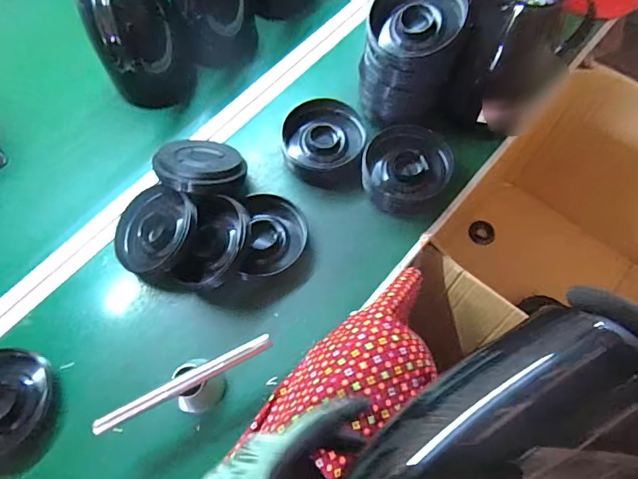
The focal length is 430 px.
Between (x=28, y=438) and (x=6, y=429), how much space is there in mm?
26

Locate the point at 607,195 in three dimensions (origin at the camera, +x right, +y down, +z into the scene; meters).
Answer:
(0.691, -0.103, 1.038)

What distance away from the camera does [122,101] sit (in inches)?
28.36

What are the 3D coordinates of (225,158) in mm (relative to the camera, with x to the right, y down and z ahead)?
(-133, -114, 627)

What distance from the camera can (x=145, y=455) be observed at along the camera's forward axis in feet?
1.612

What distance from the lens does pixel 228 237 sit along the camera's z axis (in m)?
0.564

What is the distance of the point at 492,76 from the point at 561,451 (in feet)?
1.630

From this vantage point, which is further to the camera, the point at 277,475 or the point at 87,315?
the point at 87,315

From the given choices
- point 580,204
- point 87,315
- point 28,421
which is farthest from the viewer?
point 580,204

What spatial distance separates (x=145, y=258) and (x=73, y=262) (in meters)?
0.113

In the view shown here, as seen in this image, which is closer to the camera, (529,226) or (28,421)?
(28,421)

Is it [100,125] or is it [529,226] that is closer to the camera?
[100,125]

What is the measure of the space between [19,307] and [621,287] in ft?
3.902

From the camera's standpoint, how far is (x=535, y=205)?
3.884 feet

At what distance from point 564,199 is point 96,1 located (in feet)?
3.571

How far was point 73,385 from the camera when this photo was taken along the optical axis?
526mm

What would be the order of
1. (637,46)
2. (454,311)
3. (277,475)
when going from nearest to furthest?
1. (277,475)
2. (454,311)
3. (637,46)

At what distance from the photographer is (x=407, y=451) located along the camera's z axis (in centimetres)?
27.8

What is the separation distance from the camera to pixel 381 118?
2.252 feet

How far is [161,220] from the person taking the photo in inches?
23.08

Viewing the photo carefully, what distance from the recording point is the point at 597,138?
3.306ft

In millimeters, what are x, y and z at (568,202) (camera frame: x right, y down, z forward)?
(643, -94, 1118)

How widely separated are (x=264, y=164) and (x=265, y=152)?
2.4 cm
